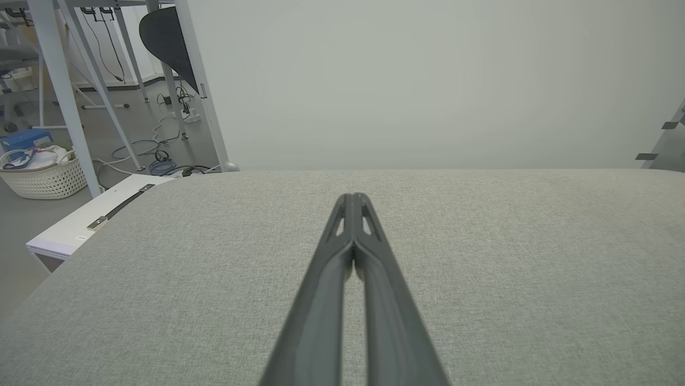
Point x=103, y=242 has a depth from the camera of 33.2 cm.
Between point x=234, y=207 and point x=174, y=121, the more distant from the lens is point x=174, y=121.
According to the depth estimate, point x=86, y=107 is 205.7 cm from the camera.
